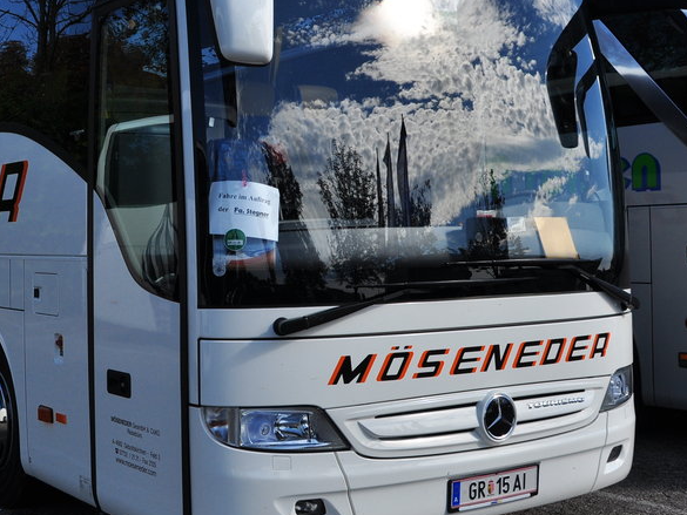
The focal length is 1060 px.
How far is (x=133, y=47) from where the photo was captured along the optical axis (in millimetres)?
4568

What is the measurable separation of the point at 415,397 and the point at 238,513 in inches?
34.0

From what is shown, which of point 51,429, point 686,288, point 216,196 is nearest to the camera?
point 216,196

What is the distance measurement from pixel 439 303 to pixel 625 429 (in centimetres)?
145

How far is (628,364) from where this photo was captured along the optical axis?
5397 mm

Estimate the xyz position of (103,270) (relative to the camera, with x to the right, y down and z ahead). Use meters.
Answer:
(-1.07, 0.06, 4.69)

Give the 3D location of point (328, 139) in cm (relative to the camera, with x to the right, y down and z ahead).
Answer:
(-6, -48, 428)

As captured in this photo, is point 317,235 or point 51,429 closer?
point 317,235

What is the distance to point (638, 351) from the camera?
8.07 m

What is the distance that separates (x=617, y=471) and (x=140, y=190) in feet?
8.72

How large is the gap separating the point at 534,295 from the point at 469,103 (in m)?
0.88

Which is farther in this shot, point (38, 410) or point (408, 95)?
point (38, 410)

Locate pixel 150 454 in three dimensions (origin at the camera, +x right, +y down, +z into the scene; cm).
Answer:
(-79, 81, 437)

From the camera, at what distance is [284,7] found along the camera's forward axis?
4.31m

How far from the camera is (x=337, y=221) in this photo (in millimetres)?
4231

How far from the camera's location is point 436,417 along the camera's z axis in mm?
4495

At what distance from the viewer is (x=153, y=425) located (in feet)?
14.3

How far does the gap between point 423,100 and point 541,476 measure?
1729 mm

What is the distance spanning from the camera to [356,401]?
427 cm

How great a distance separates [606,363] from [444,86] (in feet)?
5.11

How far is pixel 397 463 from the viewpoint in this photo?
4351mm

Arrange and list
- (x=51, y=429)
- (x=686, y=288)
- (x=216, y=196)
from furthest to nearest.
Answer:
(x=686, y=288) > (x=51, y=429) > (x=216, y=196)

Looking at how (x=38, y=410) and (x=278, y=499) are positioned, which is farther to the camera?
(x=38, y=410)
